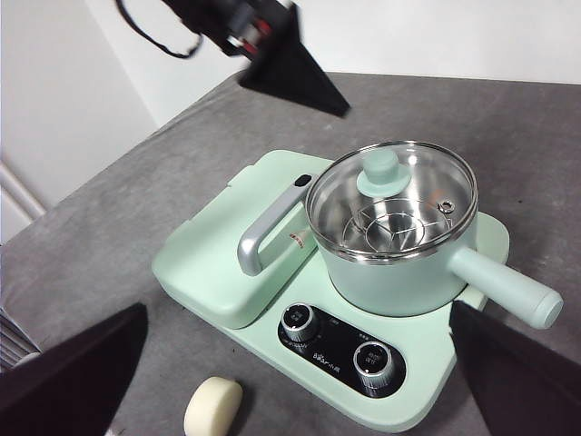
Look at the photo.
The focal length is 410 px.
Query: Would the gripper have to move left or right to meet the mint-green steamer pot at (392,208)?
Result: Right.
Query: From the camera, how far is the mint-green steamer pot (centimetres)?
Result: I'd say 39.7 cm.
